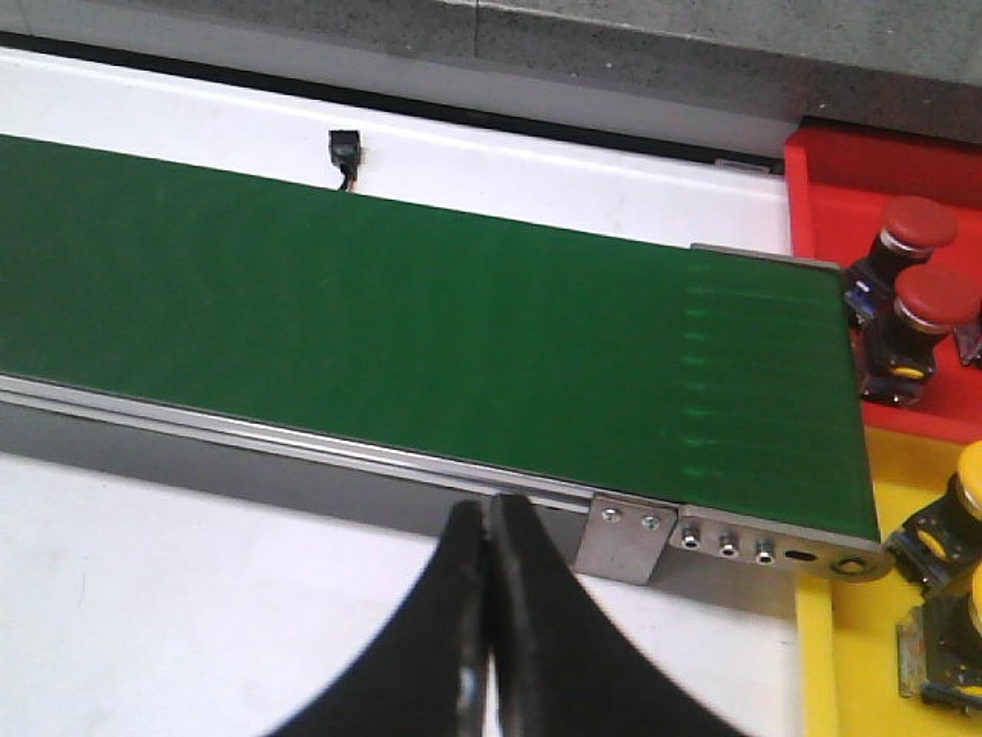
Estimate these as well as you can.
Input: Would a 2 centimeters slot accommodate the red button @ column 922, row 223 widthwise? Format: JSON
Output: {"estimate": false}
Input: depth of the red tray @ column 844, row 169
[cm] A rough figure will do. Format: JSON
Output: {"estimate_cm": 52}
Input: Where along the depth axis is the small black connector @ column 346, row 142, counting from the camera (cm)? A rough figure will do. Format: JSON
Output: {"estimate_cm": 52}
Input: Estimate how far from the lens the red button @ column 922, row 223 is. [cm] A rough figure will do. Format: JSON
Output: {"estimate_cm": 39}
